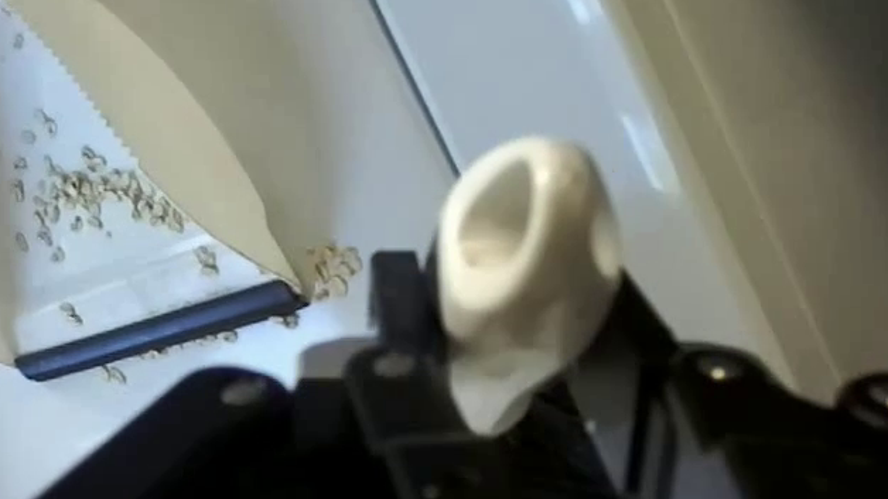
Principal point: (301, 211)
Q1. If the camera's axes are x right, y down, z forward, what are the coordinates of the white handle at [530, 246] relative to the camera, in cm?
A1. (3.2, 0.5, 14.6)

